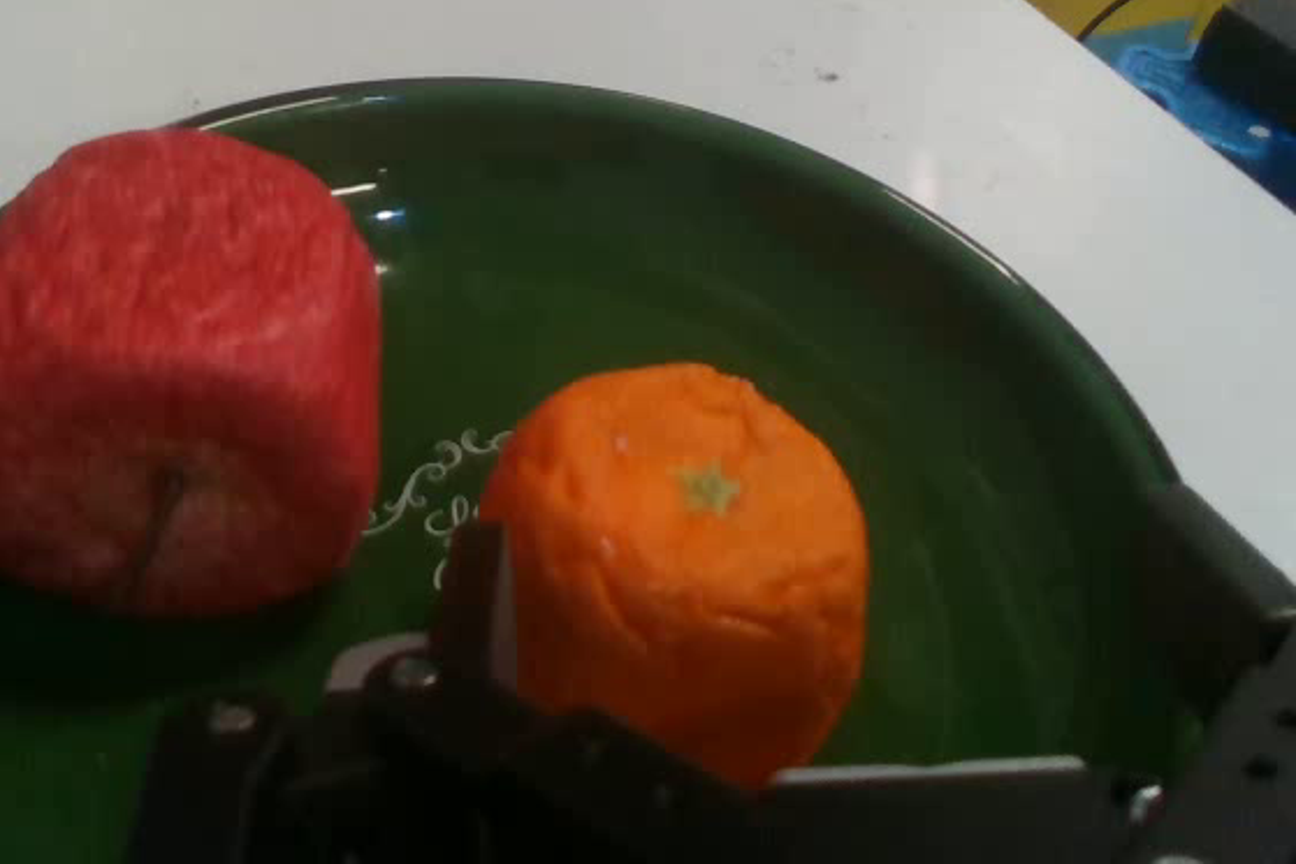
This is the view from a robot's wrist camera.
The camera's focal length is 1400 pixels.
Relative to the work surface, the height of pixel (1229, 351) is 0 inches.
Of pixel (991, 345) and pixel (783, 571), pixel (991, 345) is lower.
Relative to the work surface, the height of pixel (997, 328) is 1 inch.
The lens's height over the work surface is 8 inches.
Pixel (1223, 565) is 3 inches above the work surface.
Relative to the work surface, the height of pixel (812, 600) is 2 inches.
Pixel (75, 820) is 0 inches above the work surface.
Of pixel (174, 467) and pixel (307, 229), pixel (174, 467) is lower.
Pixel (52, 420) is 2 inches above the work surface.
